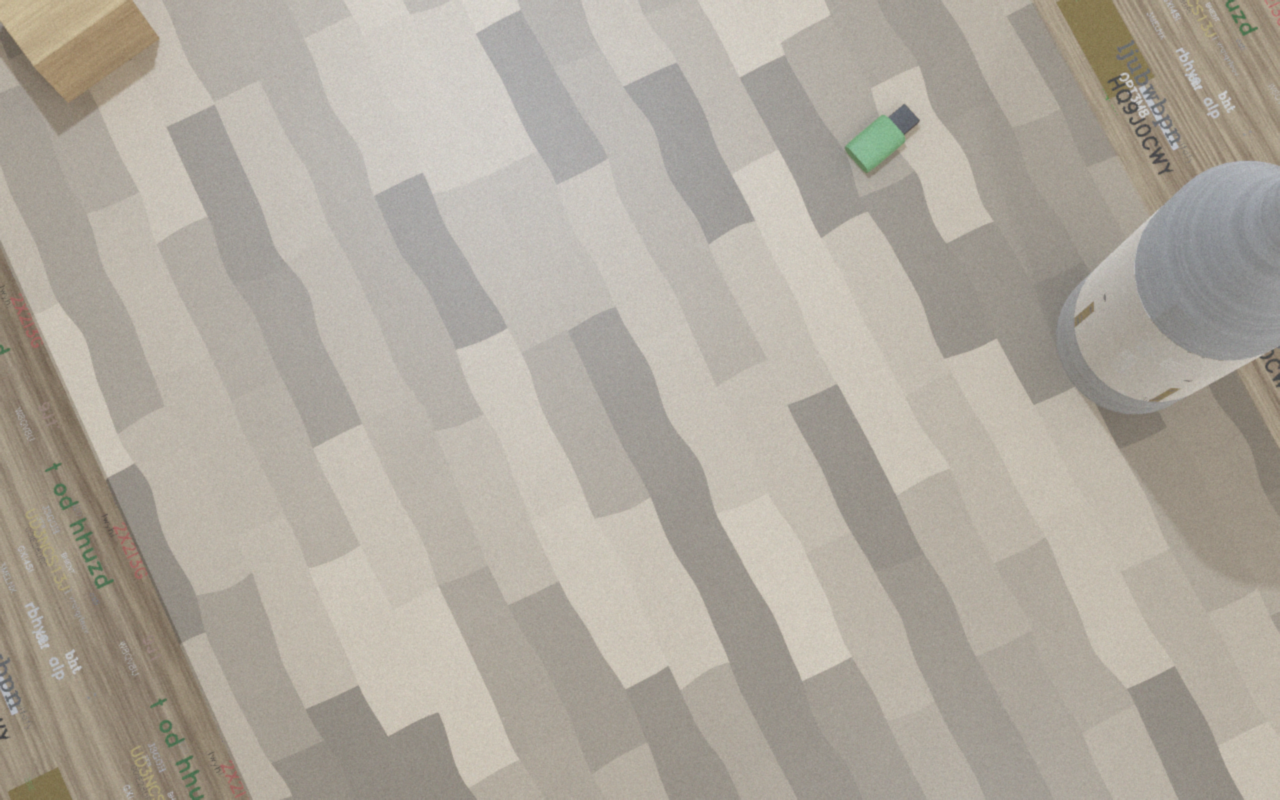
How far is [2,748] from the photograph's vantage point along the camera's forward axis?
1773mm

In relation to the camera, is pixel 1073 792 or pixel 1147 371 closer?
pixel 1147 371

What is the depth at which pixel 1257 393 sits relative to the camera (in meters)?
1.83

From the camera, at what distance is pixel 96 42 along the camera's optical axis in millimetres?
924

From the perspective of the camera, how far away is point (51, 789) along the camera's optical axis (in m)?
1.77

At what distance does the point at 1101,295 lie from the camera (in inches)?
33.45

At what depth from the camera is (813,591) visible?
921 mm

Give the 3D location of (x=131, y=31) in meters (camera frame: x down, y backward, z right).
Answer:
(-0.184, -0.938, -0.254)

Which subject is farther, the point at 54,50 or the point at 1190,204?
the point at 54,50

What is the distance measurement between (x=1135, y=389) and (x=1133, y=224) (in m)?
0.11

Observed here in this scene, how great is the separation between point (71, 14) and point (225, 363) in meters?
0.18

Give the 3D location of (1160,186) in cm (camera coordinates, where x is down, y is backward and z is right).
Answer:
(-21.1, -186.2, 51.5)

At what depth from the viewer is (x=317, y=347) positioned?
0.94 meters

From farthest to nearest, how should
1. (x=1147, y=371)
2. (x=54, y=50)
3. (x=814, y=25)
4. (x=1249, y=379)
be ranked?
(x=1249, y=379) > (x=814, y=25) > (x=54, y=50) > (x=1147, y=371)

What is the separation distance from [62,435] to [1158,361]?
1.27 metres

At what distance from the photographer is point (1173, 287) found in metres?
0.75

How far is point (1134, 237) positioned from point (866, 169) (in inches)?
6.84
